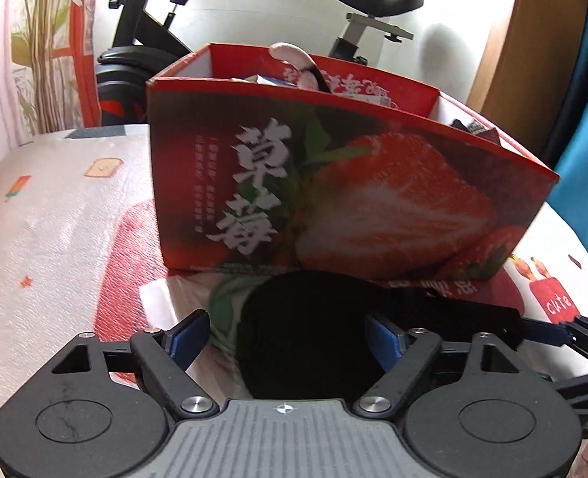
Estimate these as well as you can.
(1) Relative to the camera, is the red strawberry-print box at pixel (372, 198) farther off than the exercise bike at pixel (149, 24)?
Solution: No.
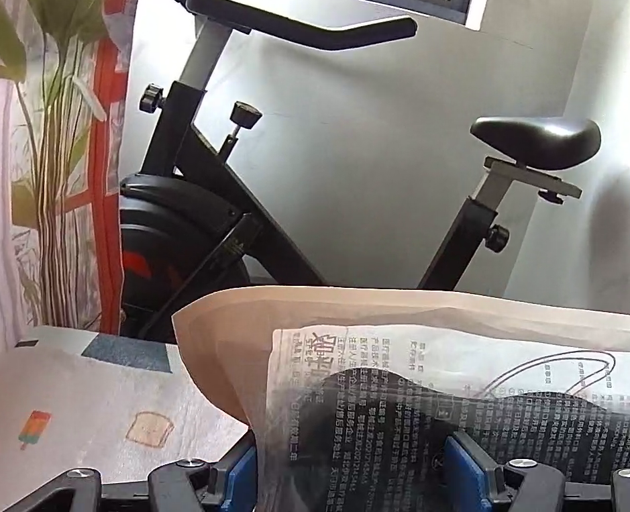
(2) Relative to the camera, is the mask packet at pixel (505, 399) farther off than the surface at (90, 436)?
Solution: No.
